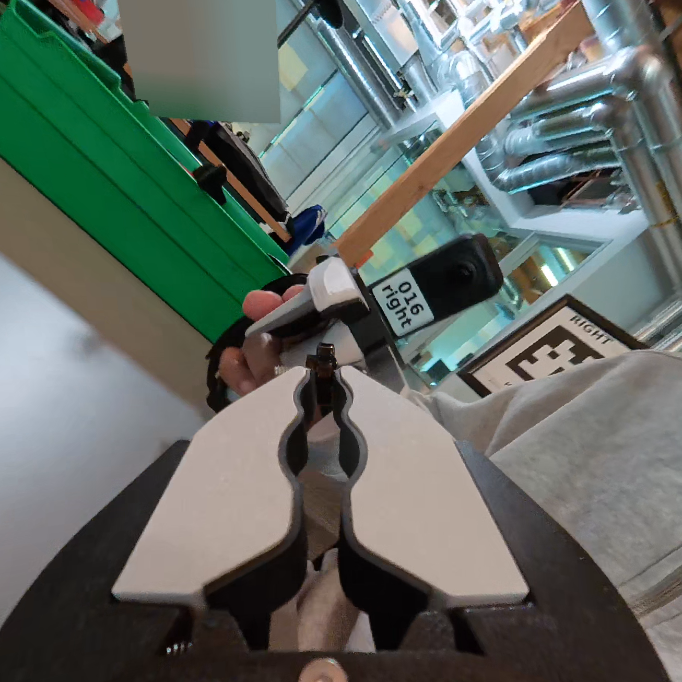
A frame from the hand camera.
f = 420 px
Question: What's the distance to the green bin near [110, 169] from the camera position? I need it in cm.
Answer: About 36.9 cm

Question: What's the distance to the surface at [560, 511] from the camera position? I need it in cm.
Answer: About 27.4 cm

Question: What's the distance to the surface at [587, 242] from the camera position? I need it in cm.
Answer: About 340.0 cm

